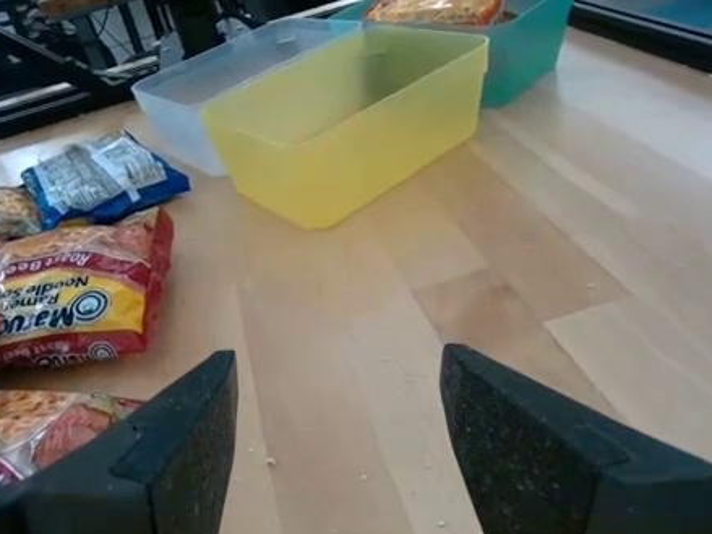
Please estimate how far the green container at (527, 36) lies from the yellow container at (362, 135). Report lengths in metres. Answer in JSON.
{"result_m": 0.198}
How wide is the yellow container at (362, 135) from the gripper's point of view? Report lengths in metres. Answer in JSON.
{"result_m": 0.195}
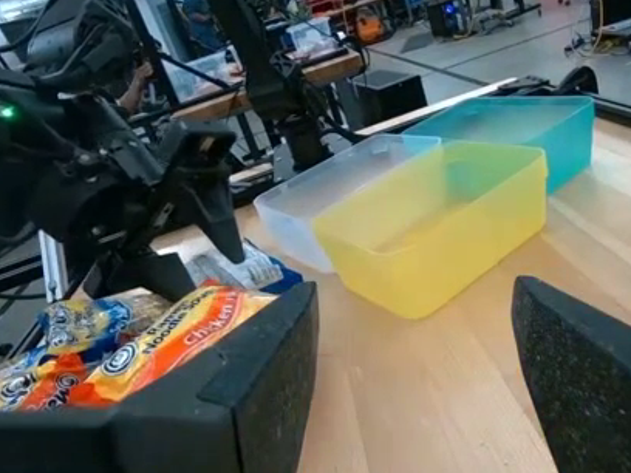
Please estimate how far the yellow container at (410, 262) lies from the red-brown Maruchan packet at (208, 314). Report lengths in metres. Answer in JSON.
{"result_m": 0.146}
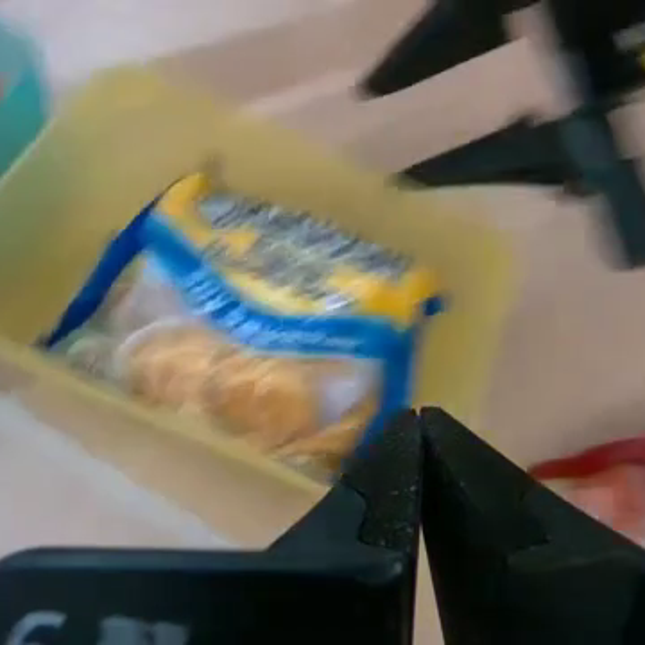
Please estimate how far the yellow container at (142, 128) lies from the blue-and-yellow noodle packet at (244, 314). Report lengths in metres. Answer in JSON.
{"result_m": 0.095}
